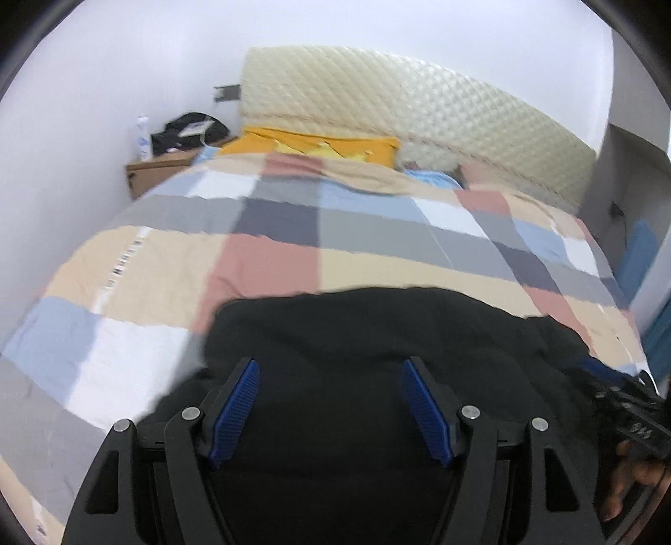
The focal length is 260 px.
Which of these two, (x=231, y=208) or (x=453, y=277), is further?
(x=231, y=208)

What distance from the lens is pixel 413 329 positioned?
7.17 inches

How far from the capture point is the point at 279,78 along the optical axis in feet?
2.508

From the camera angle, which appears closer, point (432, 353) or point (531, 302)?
point (432, 353)

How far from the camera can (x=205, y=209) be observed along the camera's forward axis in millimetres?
508

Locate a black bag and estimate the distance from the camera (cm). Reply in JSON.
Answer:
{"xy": [167, 142], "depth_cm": 83.4}

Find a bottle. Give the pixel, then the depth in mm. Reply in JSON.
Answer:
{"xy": [143, 136], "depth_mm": 700}

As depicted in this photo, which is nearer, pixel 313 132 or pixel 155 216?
pixel 155 216

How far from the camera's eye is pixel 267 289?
14.24 inches

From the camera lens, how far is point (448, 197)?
71.5 centimetres

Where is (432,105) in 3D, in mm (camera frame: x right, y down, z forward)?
(395, -738, 764)

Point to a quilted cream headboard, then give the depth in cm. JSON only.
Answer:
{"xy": [420, 101], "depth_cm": 76.3}

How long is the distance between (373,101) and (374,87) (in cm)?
6.2

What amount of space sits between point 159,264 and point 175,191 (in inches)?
13.40

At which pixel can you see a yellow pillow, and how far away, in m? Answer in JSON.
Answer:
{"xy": [310, 145], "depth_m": 0.771}

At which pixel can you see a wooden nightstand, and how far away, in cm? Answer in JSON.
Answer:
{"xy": [155, 168], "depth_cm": 78.2}

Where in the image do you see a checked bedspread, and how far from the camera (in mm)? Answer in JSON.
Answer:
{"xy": [168, 268], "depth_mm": 361}

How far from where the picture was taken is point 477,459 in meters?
0.050

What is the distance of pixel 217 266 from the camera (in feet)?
1.247

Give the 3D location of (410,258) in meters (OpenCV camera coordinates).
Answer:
(0.146, -0.064, 0.463)

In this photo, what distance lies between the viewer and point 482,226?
61.9 cm

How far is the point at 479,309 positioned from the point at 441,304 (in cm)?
3.8

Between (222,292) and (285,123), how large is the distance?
88.3 centimetres
